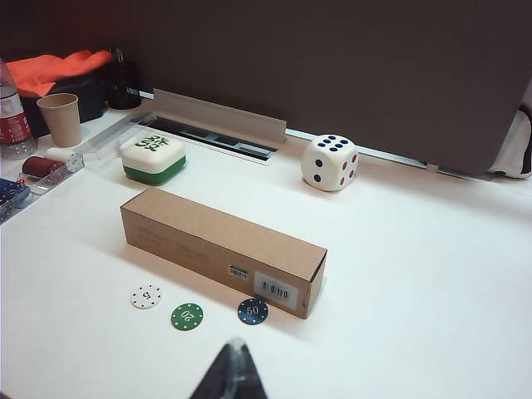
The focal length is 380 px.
Operator: fingertips to the blue chip at 253,307 under 30 cm?
Robot: no
Operator: What's the along-axis gap between the gripper tips and the rectangular box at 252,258, in cm?
Robot: 29.5 cm
